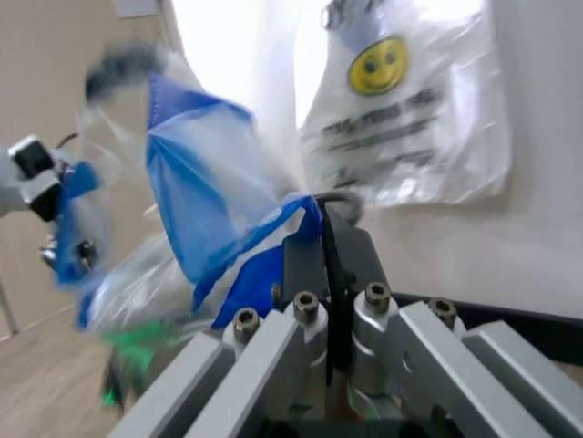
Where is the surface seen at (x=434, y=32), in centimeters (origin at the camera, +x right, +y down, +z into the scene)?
(18.6, -18.2, 37.7)

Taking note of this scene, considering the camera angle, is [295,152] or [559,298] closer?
[559,298]

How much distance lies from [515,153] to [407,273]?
9.19 inches

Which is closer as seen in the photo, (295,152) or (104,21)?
(295,152)

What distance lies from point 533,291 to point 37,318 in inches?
94.50

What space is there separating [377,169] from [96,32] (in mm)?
1847

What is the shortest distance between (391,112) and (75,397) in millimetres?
964

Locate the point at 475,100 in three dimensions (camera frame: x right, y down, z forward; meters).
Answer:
(0.221, -0.108, 0.349)

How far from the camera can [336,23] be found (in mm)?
487

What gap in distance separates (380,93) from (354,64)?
56mm

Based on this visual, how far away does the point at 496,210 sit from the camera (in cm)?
41.4

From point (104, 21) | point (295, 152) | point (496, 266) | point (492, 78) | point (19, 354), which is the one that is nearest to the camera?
point (492, 78)

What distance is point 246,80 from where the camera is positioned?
0.813m

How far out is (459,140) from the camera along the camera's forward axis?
0.372 m

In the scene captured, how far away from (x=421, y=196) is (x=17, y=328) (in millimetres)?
2317

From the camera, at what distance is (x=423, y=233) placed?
1.672 feet

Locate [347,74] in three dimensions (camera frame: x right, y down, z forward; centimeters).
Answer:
(9.8, -18.4, 49.3)

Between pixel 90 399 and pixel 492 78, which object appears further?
pixel 90 399

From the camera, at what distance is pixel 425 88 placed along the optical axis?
407 millimetres

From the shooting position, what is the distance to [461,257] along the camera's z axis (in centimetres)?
46.9

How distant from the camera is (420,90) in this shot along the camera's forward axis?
0.417 meters

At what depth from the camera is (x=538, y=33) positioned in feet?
1.112

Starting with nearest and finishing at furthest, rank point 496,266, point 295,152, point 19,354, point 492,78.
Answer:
point 492,78 < point 496,266 < point 295,152 < point 19,354
